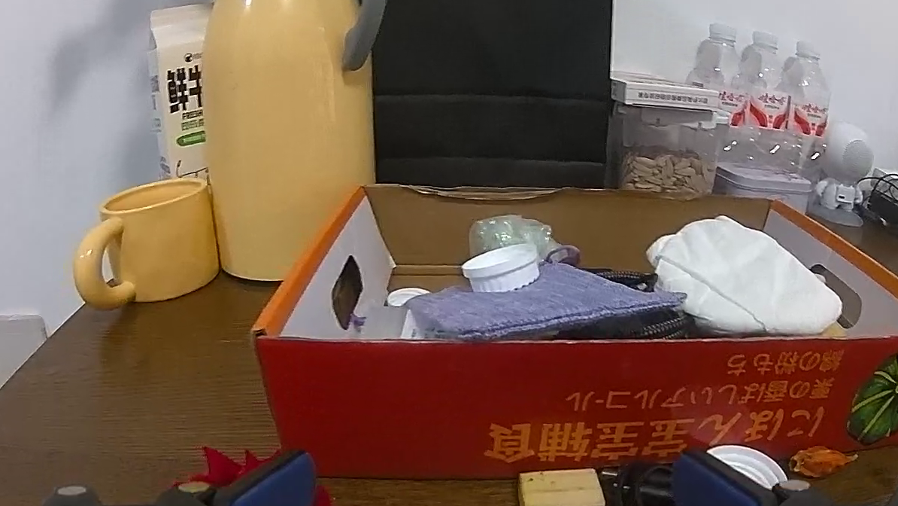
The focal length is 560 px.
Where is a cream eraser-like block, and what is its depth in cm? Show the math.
Position in the image: (563, 493)
Endpoints: (518, 500), (603, 495)
Span in pixels = √((603 − 518)² + (500 − 495)²) = 85 px
Real span ≈ 3.3 cm
Distance from the camera = focal length × real span / span in pixels = 560 × 3.3 / 85 = 21.7 cm
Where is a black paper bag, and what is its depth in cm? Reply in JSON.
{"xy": [489, 44], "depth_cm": 48.8}
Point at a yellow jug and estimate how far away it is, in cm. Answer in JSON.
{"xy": [288, 112], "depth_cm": 36.0}
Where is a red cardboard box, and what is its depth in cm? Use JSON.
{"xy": [650, 413], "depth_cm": 21.6}
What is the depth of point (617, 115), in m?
0.520
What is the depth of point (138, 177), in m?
0.602
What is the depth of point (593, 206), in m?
0.406
